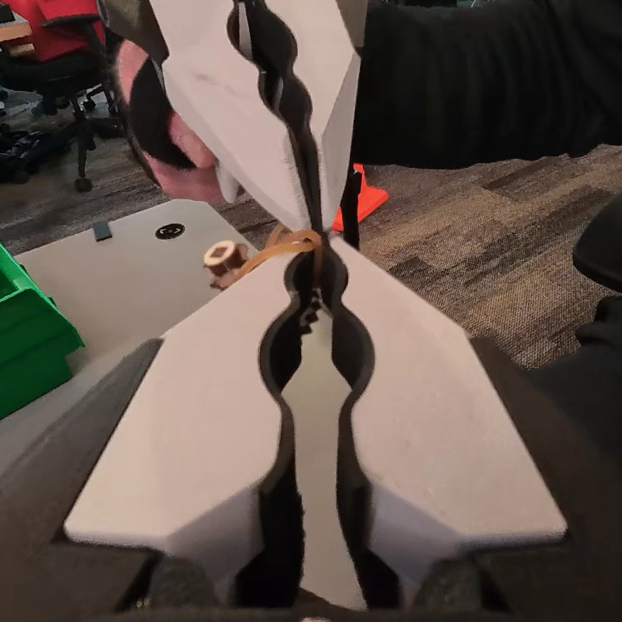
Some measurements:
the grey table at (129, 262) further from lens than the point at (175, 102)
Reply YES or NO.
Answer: YES
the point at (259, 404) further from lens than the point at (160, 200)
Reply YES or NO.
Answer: NO
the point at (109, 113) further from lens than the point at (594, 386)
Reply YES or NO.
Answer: YES
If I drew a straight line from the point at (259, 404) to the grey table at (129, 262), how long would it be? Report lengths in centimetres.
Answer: 53.4cm
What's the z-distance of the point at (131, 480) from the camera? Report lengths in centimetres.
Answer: 7.1cm
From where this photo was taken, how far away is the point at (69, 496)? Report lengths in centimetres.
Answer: 6.9cm
